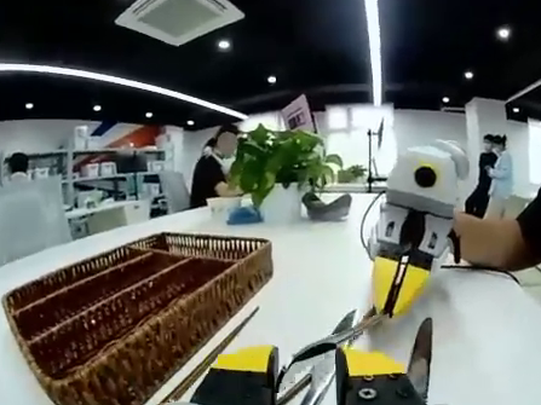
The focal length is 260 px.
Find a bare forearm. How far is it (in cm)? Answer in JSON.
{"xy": [493, 242], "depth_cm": 33.3}
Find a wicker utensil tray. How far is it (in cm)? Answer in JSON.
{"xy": [105, 327], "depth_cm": 17.3}
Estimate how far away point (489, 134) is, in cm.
280.4
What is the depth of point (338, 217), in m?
0.81
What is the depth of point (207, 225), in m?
0.81
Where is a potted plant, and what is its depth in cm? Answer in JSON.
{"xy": [280, 163], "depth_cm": 70.9}
